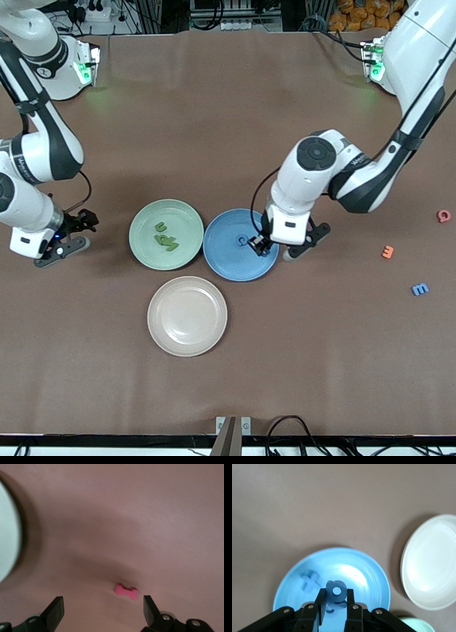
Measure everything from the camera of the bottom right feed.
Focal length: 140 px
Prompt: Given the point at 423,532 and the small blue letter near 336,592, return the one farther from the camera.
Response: Looks like the point at 423,532.

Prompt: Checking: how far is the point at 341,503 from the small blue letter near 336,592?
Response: About 0.152m.

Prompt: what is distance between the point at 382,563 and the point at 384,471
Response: It comes to 0.173m.

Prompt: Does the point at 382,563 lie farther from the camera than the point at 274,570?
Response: yes

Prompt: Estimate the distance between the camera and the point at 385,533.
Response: Estimated at 0.262m.

